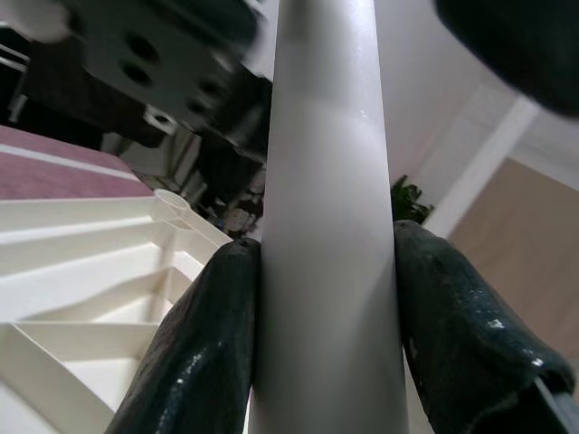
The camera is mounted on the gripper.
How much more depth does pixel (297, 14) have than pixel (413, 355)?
Roughly 4.0 cm

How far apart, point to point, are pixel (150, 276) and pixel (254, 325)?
Roughly 31.1 cm

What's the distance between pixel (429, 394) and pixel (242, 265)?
Roughly 4.3 cm

